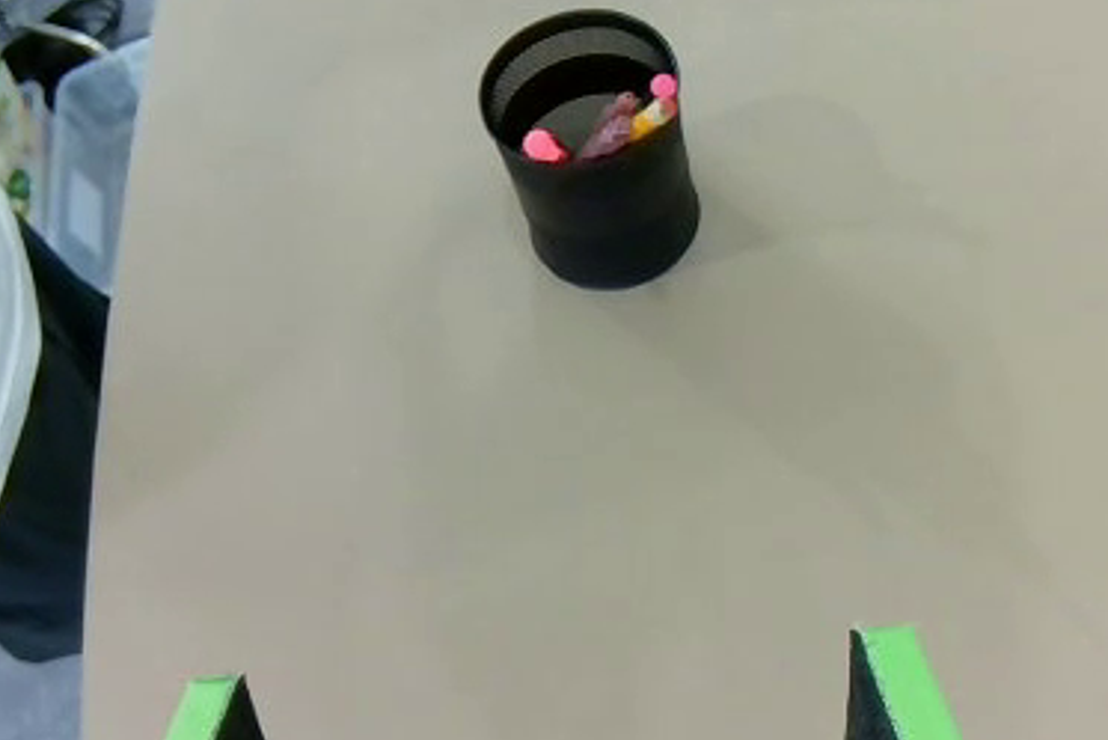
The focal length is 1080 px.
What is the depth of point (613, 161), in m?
0.406
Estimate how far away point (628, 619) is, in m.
0.433
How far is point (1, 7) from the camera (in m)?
2.106
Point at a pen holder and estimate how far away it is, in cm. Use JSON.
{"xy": [610, 218], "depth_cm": 44.2}
